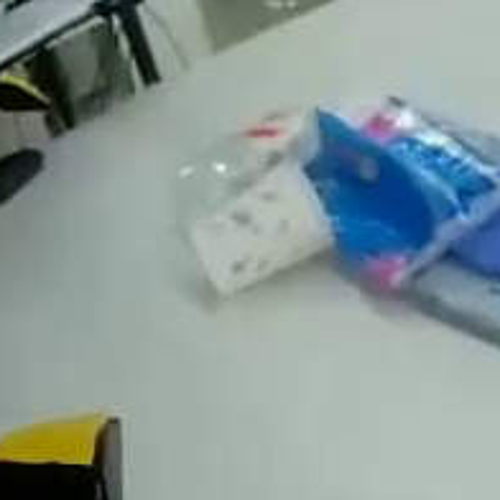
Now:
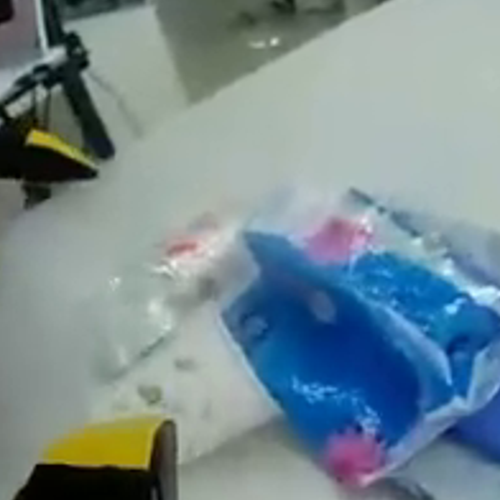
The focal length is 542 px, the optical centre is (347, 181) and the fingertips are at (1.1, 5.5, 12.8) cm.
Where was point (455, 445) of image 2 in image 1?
[454, 262]
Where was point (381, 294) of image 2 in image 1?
[413, 158]
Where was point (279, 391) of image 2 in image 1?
[333, 222]
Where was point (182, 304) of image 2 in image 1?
[256, 171]
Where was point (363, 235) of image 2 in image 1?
[397, 126]
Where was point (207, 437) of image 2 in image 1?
[278, 254]
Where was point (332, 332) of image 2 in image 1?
[372, 187]
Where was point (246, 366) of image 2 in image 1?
[315, 200]
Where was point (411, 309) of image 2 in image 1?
[432, 169]
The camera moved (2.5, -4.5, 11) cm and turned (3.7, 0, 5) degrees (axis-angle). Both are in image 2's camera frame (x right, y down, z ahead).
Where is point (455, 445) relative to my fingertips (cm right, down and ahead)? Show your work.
Same point in image 1: (454, 262)
Lens distortion: too large to triangulate
Estimated depth: about 20.4 cm
Right of the camera: about 4.5 cm
Down from the camera: about 11.1 cm
From the fingertips = (right, down, depth) - fingertips = (4.5, 11.1, 20.4) - (1.1, 5.5, 12.8) = (3.4, 5.6, 7.6) cm
Is that point where the fingertips would close? no
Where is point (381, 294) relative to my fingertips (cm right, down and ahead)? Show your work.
Same point in image 1: (413, 158)
Lens distortion: small
Corrected for the turn = (413, 158) rotated by (-3.7, 0, -5) degrees = (412, 187)
Disparity in y = 187 - 294 = -107 px
Pixels from centre = 187 - 181 = 6 px
Depth = (focal length * move down - pixels from centre * move ahead) / disparity = (542 * (-4.5) - 6 * 11) / (-107) = (-2439 - 66) / (-107) = -2505 / (-107) = 23.4 cm
Right of the camera = (x - centre x) * depth / focal length = (381 - 347) * 23.4 / 542 = 1.5 cm
Down from the camera = (y - centre y) * depth / focal length = (294 - 181) * 23.4 / 542 = 4.9 cm
From the fingertips = (right, down, depth) - fingertips = (1.5, 4.9, 23.4) - (1.1, 5.5, 12.8) = (0.4, -0.6, 10.6) cm
Is that point where the fingertips would close? no
